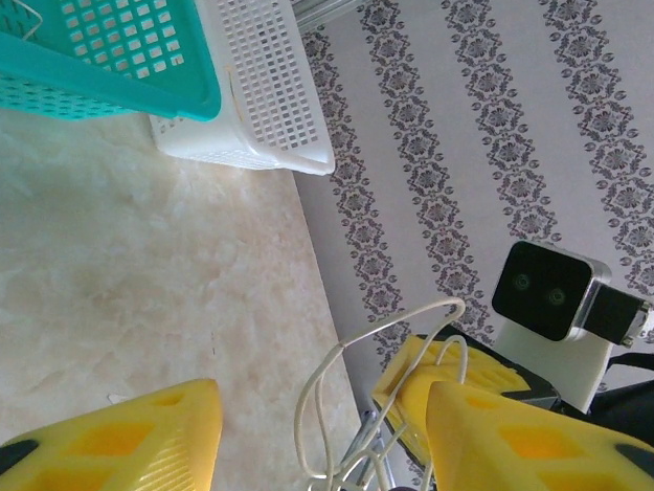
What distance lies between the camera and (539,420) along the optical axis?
7.2cm

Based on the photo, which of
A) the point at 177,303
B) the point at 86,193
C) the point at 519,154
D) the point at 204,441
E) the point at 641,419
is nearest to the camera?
the point at 204,441

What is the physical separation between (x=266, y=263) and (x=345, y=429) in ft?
0.935

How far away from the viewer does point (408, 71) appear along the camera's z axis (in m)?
0.709

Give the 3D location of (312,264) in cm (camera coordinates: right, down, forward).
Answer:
(-2.4, 3.1, 66.5)

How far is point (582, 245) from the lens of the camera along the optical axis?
63.1 centimetres

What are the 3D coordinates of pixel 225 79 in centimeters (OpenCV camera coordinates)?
(-7.7, -12.6, 31.0)

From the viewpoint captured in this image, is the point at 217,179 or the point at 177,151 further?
the point at 217,179

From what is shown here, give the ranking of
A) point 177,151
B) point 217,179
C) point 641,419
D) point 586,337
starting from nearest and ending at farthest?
point 586,337 < point 641,419 < point 177,151 < point 217,179

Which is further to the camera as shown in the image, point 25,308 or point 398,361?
point 25,308

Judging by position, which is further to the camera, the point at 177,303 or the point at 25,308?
the point at 177,303

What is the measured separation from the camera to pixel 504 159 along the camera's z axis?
2.176ft

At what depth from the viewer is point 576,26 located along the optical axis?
62.5cm

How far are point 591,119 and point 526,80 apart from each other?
11.4 centimetres

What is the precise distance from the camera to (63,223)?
27.0cm

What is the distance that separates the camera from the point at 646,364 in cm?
24.4

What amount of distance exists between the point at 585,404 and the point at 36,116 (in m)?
0.365

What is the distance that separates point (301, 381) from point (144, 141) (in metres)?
0.334

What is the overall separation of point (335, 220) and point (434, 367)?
0.611 metres

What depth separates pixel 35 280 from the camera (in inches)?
9.50

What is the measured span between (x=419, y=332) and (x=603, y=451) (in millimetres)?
672

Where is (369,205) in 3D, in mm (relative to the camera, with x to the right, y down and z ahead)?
(76, -71, 738)

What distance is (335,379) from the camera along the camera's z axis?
2.050 feet
